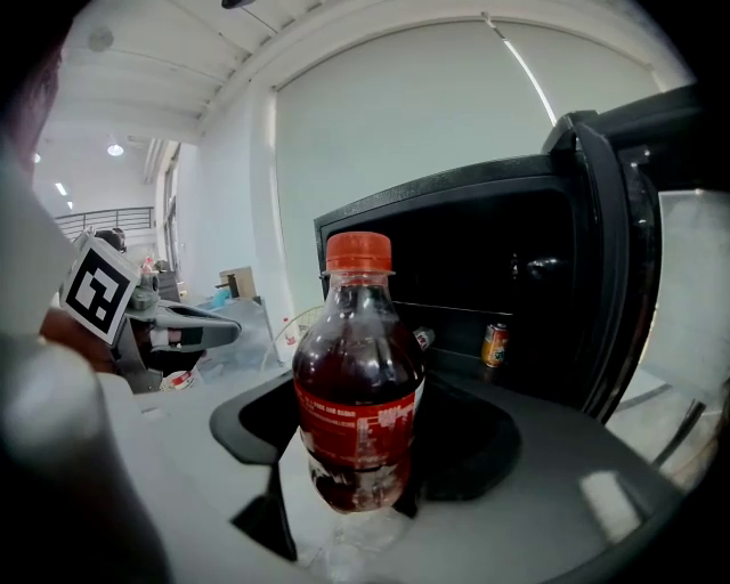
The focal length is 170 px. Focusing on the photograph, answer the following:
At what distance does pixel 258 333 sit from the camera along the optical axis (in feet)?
3.467

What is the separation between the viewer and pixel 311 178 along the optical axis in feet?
3.133

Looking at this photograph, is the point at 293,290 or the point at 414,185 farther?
the point at 293,290

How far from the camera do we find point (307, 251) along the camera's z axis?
3.562 feet

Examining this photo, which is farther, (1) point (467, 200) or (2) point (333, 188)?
(2) point (333, 188)

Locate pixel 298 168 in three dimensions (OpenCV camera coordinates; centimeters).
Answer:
(-40.8, -77.8, 98.3)

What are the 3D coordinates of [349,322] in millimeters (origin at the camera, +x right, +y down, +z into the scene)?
(-4, 15, 66)

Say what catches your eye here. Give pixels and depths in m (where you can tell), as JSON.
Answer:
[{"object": "can", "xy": [494, 343], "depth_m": 0.342}, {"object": "soda bottle", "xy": [357, 387], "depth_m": 0.054}, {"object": "fridge", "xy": [479, 274]}]

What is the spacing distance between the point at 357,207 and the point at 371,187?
0.687 metres

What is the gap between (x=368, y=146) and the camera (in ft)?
2.489

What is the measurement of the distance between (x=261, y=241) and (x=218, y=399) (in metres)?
1.057

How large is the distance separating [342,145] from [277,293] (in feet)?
3.470

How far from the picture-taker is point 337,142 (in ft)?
2.722

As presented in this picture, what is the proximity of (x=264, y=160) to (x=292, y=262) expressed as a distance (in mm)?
813

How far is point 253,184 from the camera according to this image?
97.3 centimetres

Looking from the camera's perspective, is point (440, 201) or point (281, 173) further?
point (281, 173)

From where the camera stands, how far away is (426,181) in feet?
0.555

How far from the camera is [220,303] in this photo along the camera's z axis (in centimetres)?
102.5
